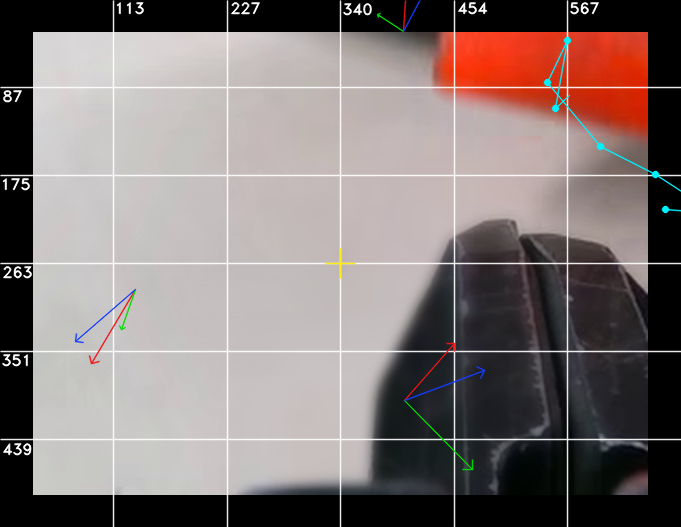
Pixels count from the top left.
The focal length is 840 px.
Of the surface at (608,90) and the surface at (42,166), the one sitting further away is the surface at (42,166).
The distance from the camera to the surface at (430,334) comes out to 7.9 cm.
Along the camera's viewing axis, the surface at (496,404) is 6.7 cm out.
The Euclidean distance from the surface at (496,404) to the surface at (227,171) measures 7.8 cm.
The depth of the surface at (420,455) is 6.6 cm.
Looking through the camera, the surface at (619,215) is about 12.1 cm away.
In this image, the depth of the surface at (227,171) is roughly 13.4 cm.
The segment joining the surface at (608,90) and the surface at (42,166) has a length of 9.3 cm.
